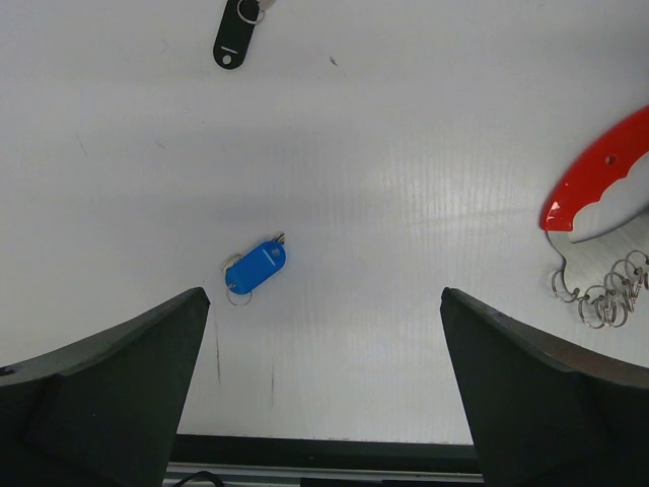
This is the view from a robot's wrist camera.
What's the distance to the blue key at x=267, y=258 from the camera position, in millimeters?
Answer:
276 millimeters
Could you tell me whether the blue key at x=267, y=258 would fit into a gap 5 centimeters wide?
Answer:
Yep
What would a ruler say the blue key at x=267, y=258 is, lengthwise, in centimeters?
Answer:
4.9 centimeters
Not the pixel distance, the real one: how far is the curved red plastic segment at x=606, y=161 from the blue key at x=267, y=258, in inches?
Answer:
9.3 inches
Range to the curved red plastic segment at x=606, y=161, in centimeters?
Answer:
26.0 centimeters
